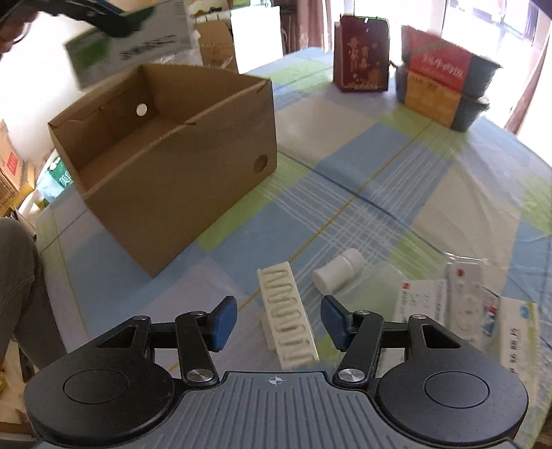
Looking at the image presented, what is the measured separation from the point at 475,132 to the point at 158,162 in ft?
1.78

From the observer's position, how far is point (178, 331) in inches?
3.14

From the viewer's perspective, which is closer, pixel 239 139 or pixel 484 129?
pixel 239 139

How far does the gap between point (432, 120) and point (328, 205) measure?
31.2cm

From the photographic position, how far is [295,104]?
16.55 inches

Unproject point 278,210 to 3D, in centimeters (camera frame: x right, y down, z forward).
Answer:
(0.4, -3.3, 29.0)

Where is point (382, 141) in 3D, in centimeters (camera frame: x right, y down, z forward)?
(16.4, -14.9, 35.0)

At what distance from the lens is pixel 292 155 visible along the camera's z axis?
1.121 feet

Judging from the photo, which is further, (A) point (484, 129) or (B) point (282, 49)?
(B) point (282, 49)

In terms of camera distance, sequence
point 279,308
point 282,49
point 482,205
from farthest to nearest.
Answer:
1. point 282,49
2. point 482,205
3. point 279,308

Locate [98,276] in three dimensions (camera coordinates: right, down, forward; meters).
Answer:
(-0.214, 0.044, 0.256)

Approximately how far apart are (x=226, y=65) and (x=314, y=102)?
87.9 cm

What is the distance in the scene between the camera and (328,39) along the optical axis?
1.24 meters

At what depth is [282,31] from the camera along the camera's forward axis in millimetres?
1178

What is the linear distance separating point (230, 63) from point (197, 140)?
1.12 m

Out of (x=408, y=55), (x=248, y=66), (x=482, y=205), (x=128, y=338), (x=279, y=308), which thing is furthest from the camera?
(x=248, y=66)

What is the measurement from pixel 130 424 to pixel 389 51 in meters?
0.57

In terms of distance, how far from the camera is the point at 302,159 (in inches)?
13.17

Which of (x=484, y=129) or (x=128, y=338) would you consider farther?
(x=484, y=129)

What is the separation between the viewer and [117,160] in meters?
0.38

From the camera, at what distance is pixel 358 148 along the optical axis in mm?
342

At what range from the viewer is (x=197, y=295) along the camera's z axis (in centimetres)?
23.9

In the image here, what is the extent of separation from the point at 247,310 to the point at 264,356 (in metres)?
0.04
